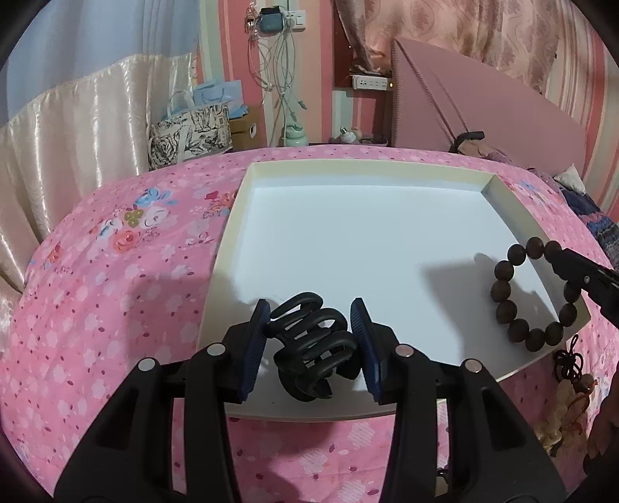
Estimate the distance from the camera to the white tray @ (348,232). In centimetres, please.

21.7 centimetres

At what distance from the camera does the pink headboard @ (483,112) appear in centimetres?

76.3 centimetres

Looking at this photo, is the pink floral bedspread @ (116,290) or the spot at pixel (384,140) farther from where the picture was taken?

The spot at pixel (384,140)

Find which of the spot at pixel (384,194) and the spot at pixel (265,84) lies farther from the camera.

The spot at pixel (265,84)

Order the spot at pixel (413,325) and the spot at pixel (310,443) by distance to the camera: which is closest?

The spot at pixel (310,443)

